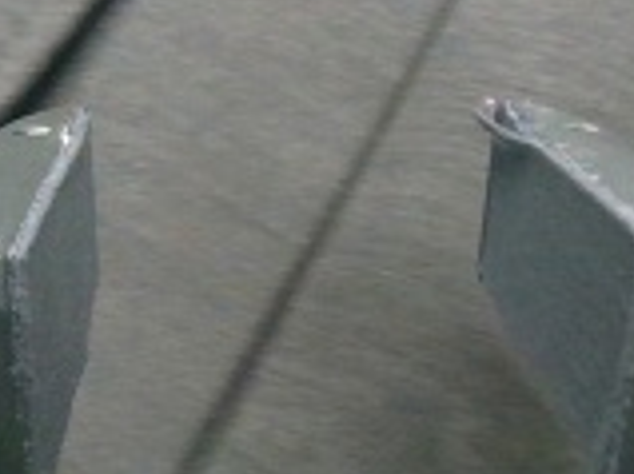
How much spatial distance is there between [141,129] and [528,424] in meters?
0.080

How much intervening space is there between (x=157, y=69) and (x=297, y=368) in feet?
0.199

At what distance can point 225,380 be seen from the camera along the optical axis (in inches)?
5.38

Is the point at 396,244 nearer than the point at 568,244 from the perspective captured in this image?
No

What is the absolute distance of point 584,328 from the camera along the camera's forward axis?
9.0 centimetres

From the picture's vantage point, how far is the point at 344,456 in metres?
0.132

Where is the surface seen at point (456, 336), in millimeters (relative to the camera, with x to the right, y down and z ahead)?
(21, 15, 135)

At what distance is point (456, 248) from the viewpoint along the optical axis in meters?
0.139

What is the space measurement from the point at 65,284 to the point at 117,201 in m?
0.060

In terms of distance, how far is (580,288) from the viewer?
0.298 feet

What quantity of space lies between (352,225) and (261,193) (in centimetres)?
1.7

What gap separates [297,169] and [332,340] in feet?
0.097

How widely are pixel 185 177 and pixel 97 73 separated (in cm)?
2.9

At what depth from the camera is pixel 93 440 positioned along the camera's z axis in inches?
5.29

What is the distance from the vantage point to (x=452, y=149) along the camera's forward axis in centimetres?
14.4

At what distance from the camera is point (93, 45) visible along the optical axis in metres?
0.161

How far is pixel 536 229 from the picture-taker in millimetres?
99

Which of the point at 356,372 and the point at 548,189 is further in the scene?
the point at 356,372

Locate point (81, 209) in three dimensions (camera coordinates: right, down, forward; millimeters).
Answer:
(-28, -3, 99)

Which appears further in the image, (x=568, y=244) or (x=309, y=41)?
(x=309, y=41)

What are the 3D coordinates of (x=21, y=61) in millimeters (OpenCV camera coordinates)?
(-58, -34, 163)
